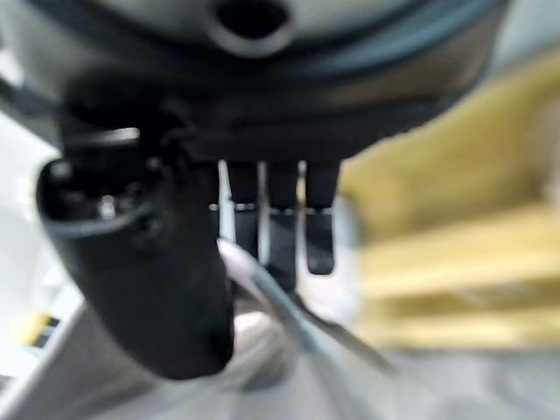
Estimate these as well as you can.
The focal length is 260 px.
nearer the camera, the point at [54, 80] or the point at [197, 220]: the point at [54, 80]
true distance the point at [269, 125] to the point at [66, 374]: 11 cm
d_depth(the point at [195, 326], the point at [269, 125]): 2 cm
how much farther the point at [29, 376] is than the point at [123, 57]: 4 cm
